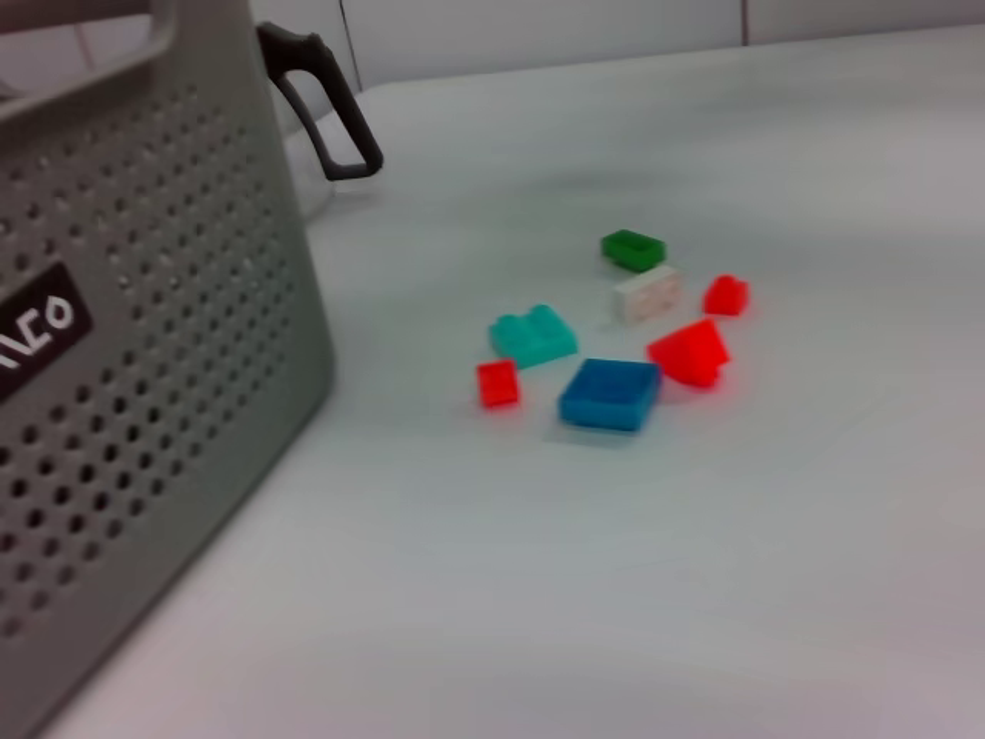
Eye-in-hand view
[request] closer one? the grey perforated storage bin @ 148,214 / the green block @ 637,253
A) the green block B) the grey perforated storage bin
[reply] B
